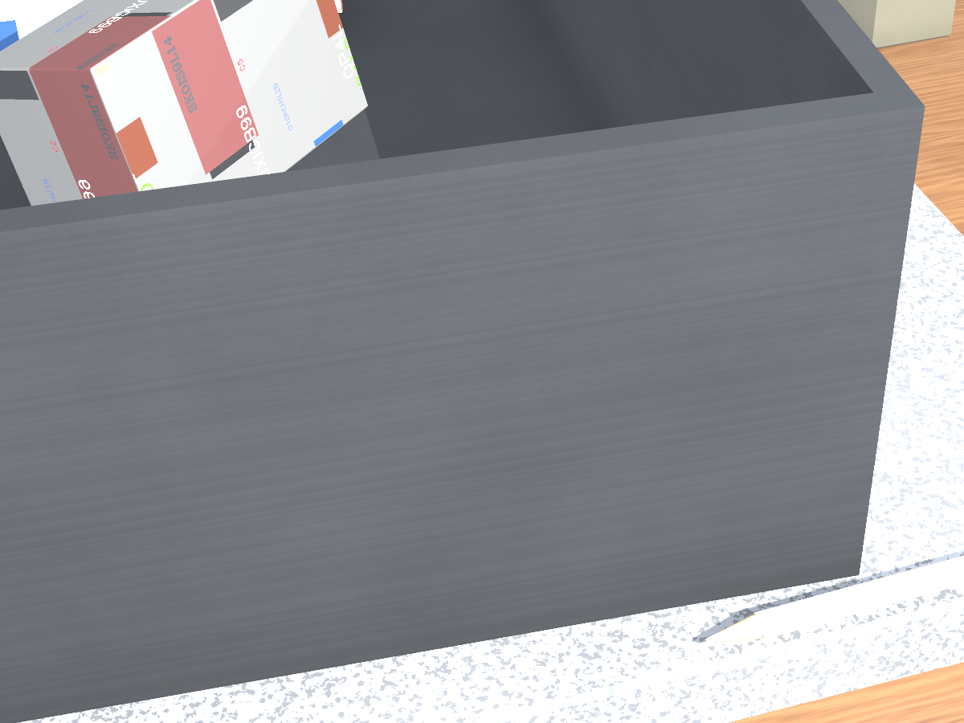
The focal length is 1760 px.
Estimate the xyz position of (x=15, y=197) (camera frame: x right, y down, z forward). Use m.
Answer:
(-0.198, -0.070, 0.749)

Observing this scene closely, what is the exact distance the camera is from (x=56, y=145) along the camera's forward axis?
0.626m

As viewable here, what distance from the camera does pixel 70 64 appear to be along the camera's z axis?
601 millimetres

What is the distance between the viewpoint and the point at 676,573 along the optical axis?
54.2cm

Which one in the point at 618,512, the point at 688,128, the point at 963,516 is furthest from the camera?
the point at 963,516

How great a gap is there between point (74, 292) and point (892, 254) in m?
0.219

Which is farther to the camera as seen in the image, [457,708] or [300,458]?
[457,708]

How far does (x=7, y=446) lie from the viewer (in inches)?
18.15

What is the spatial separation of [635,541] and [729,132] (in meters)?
0.140

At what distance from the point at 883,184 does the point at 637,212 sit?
6.8 cm

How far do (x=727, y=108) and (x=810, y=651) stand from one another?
0.596 ft

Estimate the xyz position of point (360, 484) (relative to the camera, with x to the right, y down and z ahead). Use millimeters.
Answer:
(-34, 35, 494)

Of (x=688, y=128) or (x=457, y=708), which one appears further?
(x=457, y=708)

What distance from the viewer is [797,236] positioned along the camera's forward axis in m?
0.473

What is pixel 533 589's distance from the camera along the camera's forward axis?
1.750 feet

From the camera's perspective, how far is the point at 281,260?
44.4 centimetres

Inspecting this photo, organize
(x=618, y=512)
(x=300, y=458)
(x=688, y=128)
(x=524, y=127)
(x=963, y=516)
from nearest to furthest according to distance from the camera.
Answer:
(x=688, y=128) < (x=300, y=458) < (x=618, y=512) < (x=963, y=516) < (x=524, y=127)

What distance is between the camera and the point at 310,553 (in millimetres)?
506

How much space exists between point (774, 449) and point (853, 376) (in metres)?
0.032

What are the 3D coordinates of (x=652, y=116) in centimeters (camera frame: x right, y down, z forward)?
(6.7, -9.5, 68.6)

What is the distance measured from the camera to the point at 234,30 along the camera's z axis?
0.644m

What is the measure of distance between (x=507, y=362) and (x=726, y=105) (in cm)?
16.0
